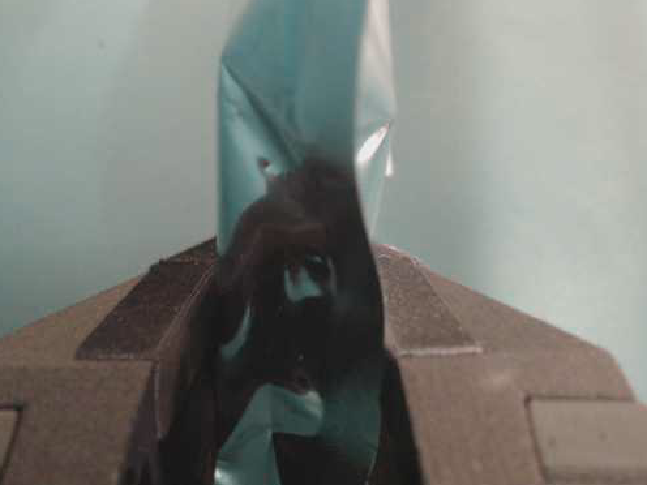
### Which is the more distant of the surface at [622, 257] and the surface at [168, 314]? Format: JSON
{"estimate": "surface at [622, 257]"}

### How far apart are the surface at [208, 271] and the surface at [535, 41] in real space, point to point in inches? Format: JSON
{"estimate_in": 5.6}

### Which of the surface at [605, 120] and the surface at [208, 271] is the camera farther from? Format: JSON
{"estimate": "surface at [605, 120]"}

